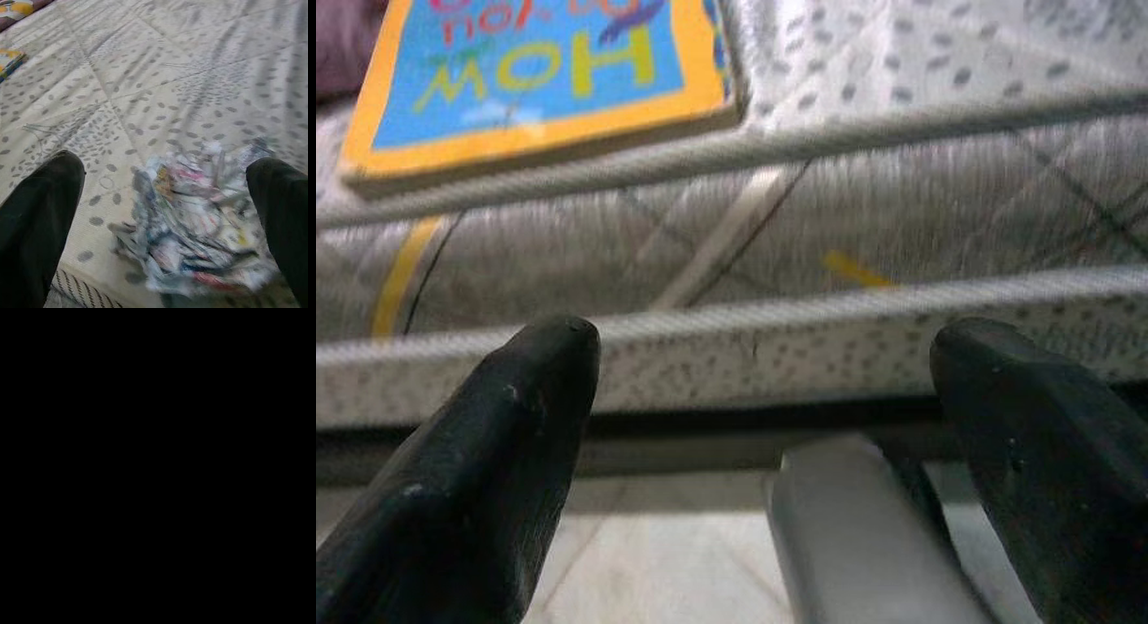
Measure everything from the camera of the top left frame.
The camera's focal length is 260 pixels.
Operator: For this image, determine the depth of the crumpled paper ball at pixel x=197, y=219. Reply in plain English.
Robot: Its depth is about 0.124m.
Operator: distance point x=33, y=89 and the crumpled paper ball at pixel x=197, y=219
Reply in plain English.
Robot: approx 0.229m
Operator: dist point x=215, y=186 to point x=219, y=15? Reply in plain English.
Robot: Somewhere around 0.297m.
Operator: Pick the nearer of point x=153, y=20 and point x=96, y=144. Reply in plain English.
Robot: Point x=96, y=144 sits closer.
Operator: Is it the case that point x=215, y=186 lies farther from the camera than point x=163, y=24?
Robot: Nope
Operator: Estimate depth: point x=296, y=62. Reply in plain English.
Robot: It's 0.244m away.
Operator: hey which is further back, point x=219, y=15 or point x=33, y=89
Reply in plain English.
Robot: That's point x=219, y=15.
